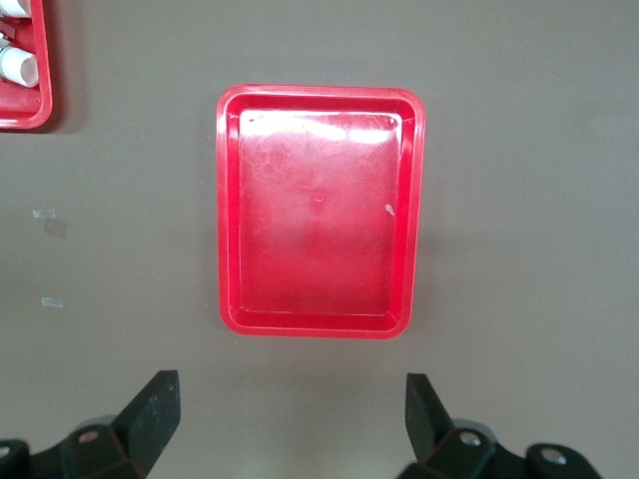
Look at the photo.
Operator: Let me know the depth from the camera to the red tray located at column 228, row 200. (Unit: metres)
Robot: 0.51m
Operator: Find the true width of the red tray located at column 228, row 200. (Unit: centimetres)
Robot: 26cm
